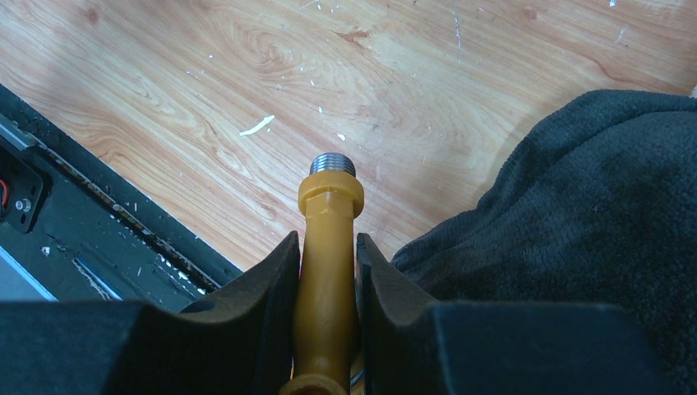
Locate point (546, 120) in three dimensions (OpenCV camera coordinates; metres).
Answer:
(0.106, -0.039, 0.184)

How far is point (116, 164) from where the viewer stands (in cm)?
33.0

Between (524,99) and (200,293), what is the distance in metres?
0.293

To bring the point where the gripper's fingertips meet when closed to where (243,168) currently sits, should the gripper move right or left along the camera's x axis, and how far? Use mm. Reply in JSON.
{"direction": "left", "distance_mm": 76}

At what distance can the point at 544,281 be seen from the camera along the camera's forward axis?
11.9 cm

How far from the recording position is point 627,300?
9.7cm

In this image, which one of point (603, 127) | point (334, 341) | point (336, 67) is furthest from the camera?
point (336, 67)

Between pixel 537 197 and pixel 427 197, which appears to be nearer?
pixel 537 197

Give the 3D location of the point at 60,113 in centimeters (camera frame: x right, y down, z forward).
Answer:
(-28.6, -8.2, 35.1)

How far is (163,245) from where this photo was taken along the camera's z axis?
332 millimetres

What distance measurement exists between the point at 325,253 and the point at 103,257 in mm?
324

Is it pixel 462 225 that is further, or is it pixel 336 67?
pixel 336 67

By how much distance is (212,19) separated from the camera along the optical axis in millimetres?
287

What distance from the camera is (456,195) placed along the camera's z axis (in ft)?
0.771

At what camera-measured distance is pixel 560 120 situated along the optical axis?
6.89 inches

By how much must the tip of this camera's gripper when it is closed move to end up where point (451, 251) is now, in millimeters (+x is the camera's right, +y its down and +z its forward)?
(59, 9, 28)

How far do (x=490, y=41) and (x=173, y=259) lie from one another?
0.312 meters

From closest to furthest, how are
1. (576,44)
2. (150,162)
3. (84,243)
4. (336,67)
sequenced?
(576,44) → (336,67) → (150,162) → (84,243)

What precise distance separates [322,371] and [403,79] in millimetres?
199

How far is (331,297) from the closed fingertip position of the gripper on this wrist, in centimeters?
4.1

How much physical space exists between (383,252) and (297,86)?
13.8 cm

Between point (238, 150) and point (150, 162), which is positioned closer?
point (238, 150)

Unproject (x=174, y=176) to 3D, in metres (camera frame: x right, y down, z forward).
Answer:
(-0.150, -0.017, 0.309)

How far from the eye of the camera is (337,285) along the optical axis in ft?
0.374

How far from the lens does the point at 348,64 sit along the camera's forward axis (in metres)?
0.253

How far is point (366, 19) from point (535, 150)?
0.147m

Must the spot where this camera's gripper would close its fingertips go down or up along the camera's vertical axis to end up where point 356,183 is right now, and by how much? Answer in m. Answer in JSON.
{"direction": "up", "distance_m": 0.024}
